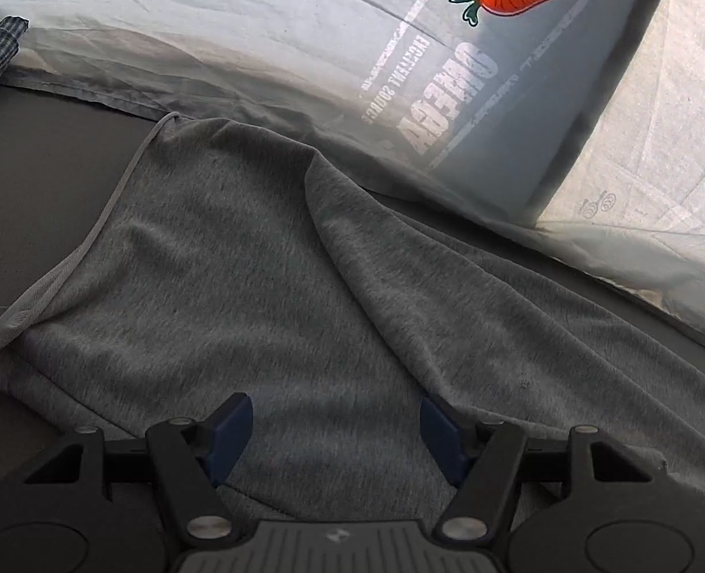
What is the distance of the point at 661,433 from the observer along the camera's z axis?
0.211 metres

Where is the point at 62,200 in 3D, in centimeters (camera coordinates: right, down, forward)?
(-19.5, -6.0, 23.6)

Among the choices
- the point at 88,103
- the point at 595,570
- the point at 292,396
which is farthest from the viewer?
the point at 88,103

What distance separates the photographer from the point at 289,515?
15.5cm

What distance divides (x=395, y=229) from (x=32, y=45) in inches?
17.49

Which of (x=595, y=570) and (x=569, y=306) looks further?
(x=569, y=306)

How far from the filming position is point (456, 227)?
30.5 centimetres

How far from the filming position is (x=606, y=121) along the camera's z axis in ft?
0.770

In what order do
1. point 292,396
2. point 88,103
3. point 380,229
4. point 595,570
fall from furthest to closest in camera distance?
point 88,103
point 380,229
point 292,396
point 595,570

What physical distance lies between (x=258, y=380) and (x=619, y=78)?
281 millimetres

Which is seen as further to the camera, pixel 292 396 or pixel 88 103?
pixel 88 103

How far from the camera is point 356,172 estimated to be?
1.011ft

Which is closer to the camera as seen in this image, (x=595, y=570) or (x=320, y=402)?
(x=595, y=570)

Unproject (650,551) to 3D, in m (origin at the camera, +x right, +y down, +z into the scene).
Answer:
(0.047, 0.041, 0.045)

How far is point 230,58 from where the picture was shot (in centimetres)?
30.9

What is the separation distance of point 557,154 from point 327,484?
255 millimetres

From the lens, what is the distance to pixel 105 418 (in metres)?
0.158

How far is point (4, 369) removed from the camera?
14.8 centimetres

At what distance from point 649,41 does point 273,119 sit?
0.280 metres

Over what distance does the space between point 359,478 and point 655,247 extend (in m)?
0.298

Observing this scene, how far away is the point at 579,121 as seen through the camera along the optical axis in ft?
0.798

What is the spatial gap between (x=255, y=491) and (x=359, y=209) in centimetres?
16.8

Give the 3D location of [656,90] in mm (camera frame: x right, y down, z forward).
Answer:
(201, -129, 205)
